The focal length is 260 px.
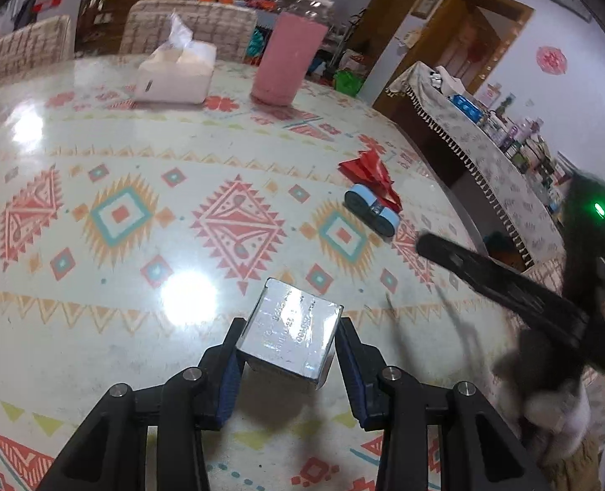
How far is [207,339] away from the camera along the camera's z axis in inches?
5.20

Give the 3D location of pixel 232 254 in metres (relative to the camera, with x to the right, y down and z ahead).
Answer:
(-0.048, 0.006, 0.172)

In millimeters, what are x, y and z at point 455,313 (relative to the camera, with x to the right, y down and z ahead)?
(167, 72, 236)

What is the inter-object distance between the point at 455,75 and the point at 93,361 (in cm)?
295.9

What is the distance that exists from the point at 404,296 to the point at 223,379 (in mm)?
187

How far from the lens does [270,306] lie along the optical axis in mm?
88

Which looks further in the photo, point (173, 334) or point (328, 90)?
point (328, 90)

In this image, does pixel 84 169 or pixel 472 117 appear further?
pixel 472 117

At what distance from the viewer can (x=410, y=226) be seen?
29.0cm

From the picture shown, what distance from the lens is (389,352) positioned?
0.576 ft

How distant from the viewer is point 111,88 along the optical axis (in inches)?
9.28

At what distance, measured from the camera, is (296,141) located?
0.296 metres

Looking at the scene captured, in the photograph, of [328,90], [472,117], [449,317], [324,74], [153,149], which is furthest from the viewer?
[324,74]

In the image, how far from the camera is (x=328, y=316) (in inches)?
3.48

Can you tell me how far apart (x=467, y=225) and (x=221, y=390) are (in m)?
0.454

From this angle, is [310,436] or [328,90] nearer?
[310,436]

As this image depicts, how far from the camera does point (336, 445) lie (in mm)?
120

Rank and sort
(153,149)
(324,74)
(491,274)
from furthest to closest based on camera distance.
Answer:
(324,74) > (153,149) > (491,274)

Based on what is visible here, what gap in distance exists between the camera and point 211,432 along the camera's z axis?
102 millimetres

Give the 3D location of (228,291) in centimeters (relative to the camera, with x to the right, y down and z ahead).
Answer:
(-4.7, 2.9, 15.5)

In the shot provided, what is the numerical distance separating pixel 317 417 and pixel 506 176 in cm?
118.1

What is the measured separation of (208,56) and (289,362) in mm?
364

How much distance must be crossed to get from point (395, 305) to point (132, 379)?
7.93 inches
